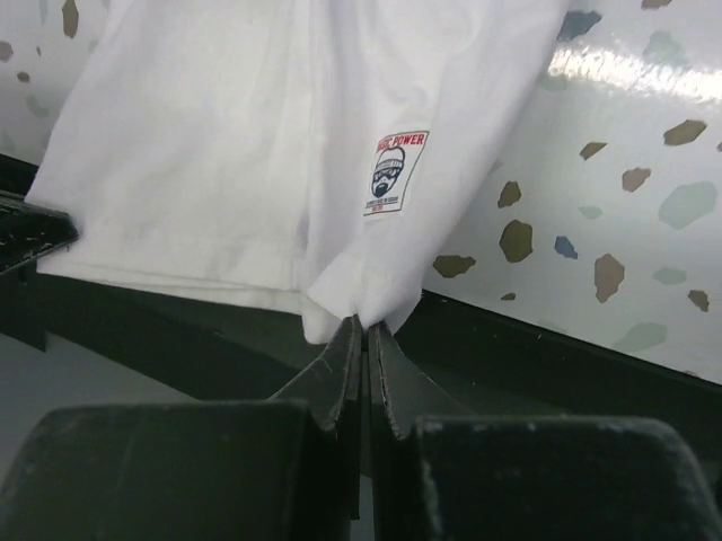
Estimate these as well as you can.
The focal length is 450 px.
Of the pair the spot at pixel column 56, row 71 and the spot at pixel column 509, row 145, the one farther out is the spot at pixel column 56, row 71.
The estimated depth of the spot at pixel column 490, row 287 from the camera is 0.21 meters.
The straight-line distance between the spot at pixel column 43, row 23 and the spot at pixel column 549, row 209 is 0.30 meters.
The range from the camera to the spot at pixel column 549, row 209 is 0.19 meters.
